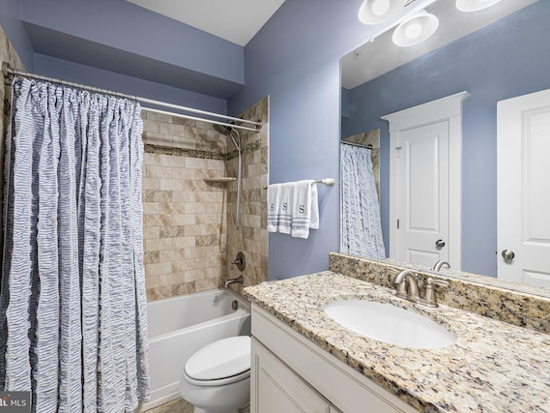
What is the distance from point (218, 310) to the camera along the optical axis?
2415 millimetres

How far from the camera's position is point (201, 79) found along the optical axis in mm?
2154

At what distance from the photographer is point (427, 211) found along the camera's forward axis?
1022 mm

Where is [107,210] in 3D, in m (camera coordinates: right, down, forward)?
(-0.95, 0.02, 1.42)

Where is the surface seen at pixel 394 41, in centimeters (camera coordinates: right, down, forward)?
(53, -73, 112)

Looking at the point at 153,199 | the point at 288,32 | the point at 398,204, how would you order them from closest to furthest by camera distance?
the point at 398,204 < the point at 288,32 < the point at 153,199

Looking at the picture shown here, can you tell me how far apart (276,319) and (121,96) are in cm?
157

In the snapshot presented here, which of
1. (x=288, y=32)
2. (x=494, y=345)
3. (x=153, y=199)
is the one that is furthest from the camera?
(x=153, y=199)

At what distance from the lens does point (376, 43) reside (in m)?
1.19

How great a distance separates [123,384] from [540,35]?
7.70 ft

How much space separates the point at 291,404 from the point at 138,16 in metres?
2.42

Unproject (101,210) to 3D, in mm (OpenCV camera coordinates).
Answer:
(-983, 22, 1419)

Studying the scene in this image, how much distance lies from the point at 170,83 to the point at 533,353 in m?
2.67

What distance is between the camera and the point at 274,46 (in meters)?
1.85

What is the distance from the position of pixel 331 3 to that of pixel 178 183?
5.80 ft

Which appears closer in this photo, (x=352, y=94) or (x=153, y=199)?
(x=352, y=94)

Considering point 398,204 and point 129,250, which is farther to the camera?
point 129,250

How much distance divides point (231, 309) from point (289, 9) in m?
2.45

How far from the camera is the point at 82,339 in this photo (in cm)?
133

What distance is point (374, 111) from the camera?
1227 mm

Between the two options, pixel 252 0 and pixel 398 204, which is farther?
pixel 252 0

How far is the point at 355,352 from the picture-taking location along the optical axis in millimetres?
616

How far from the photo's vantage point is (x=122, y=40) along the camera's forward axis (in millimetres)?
1720
